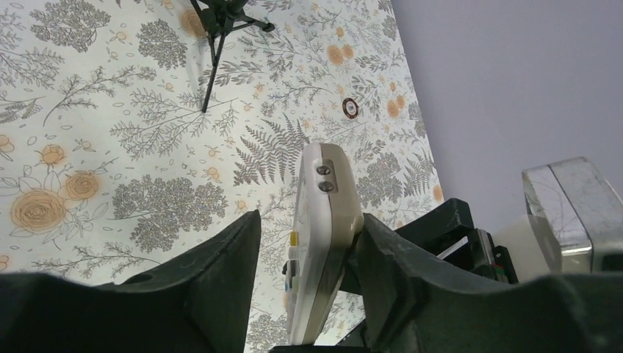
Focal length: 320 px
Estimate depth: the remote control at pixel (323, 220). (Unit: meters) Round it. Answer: 0.13 meters, roughly.
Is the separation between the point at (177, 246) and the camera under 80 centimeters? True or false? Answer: true
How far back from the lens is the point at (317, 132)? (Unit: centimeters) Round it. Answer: Roughly 54 centimeters from the viewpoint.
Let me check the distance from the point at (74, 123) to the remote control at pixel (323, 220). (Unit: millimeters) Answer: The distance is about 330 millimeters.
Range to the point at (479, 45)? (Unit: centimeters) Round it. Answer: It's 65 centimeters away.
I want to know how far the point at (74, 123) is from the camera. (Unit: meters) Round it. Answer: It's 0.32 meters away.
